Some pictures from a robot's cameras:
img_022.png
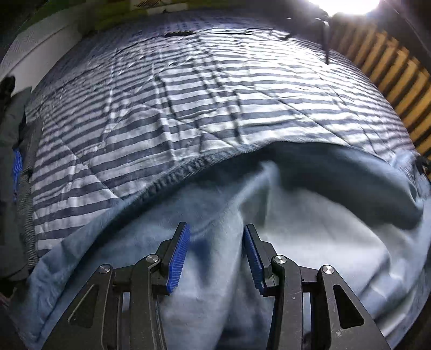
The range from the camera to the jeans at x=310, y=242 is twelve centimetres.
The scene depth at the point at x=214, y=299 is nine centimetres.
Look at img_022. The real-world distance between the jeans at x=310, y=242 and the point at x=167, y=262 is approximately twelve centimetres.
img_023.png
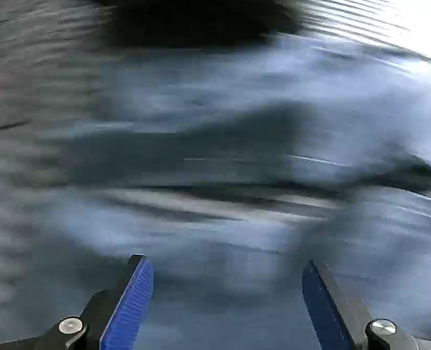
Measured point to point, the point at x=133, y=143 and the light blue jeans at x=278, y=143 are fourteen centimetres apart.
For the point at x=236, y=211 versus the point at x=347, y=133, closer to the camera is the point at x=236, y=211.
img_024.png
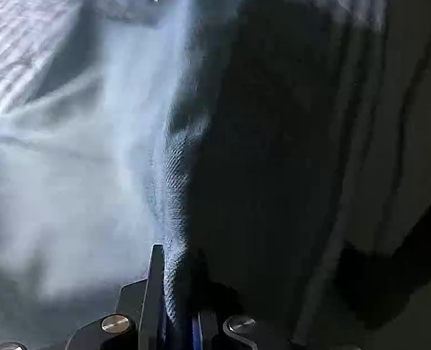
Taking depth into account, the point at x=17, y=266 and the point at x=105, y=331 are thirteen centimetres apart.
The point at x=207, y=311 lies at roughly eight centimetres from the camera.
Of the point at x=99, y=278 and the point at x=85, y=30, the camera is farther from the point at x=85, y=30.
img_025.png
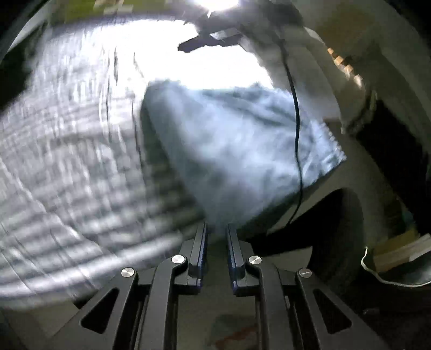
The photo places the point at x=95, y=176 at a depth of fifteen centimetres.
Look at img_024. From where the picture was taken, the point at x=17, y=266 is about sixteen centimetres away.
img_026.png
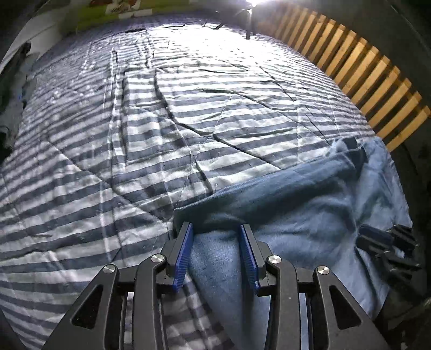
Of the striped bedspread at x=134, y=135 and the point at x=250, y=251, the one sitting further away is the striped bedspread at x=134, y=135.
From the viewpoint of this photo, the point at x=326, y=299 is four centimetres away.
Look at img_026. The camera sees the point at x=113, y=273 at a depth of six centimetres.
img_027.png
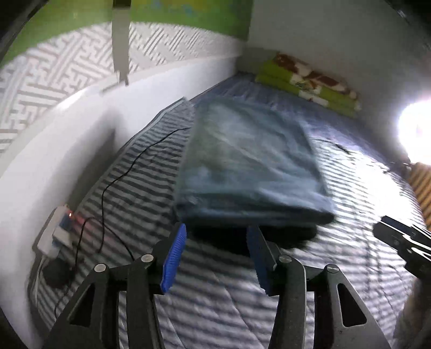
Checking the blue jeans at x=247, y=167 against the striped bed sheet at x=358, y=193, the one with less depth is the blue jeans.
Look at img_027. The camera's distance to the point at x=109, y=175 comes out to thirty-nine centimetres.
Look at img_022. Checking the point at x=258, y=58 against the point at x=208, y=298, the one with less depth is the point at x=208, y=298.
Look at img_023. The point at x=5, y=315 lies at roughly twenty-one centimetres from the camera.
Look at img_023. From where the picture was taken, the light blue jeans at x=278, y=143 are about thirty centimetres away.
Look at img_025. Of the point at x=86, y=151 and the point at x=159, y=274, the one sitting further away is the point at x=86, y=151.
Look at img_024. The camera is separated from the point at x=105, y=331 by seven centimetres.
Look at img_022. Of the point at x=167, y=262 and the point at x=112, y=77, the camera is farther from the point at x=112, y=77.
